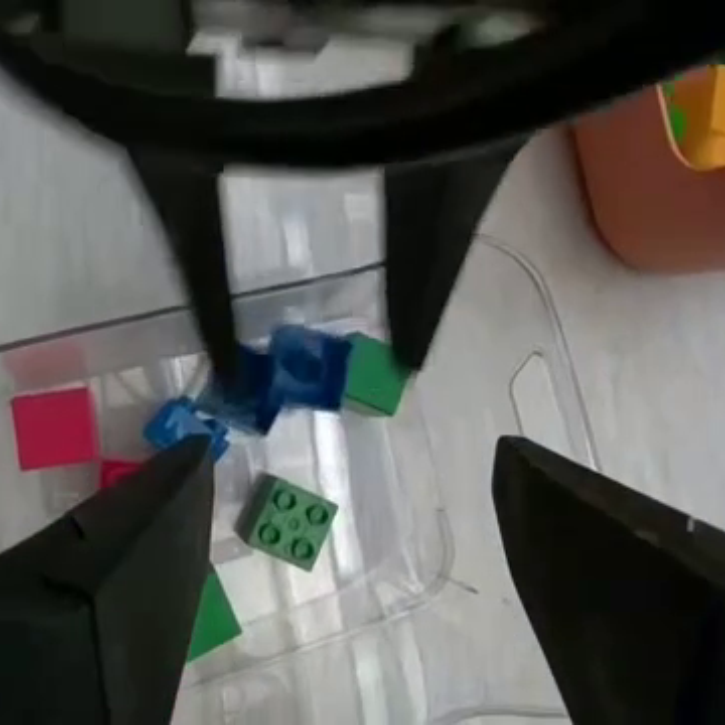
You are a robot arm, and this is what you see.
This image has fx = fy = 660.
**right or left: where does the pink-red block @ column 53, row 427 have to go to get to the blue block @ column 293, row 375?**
Right.

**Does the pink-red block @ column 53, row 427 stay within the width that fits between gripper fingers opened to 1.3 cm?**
No.

